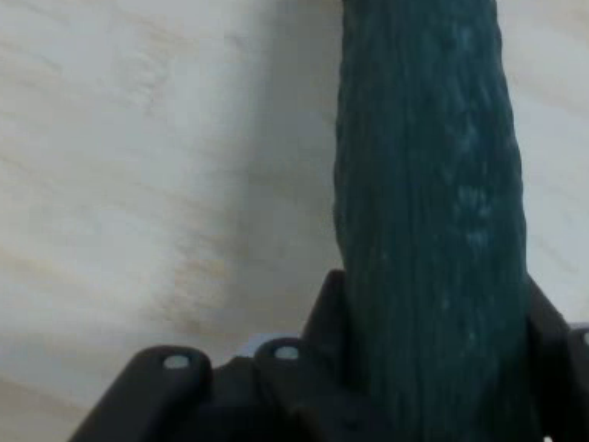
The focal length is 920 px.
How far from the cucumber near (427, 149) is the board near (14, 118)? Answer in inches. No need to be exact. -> ~4 in
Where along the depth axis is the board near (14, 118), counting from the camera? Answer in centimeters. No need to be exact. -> ~22 cm
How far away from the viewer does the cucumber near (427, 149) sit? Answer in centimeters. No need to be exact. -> ~17 cm
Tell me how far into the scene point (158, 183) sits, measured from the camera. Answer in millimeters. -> ~220 mm
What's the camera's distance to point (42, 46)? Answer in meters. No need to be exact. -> ~0.23 m
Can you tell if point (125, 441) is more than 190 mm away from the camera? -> No
